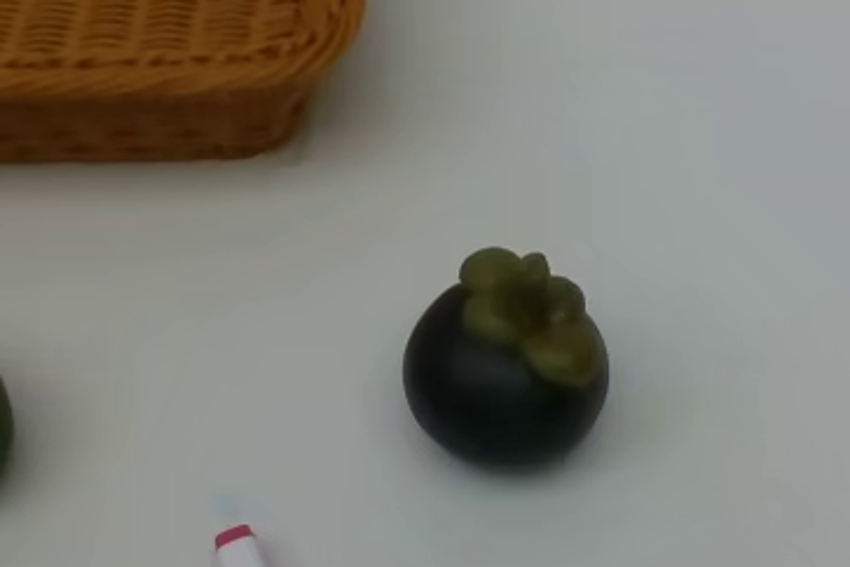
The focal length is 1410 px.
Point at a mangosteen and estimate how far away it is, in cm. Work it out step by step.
Position in the image: (504, 354)
Opposite edges: (445, 448), (575, 285)
Size in pixels = √((575 - 445)² + (448 - 285)²) = 208 px
True size ≈ 6.2 cm
Depth = focal length × true size / size in pixels = 1410 × 6.2 / 208 = 42.0 cm
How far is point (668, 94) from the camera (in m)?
0.548
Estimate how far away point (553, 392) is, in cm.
40.4
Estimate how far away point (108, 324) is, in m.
0.488
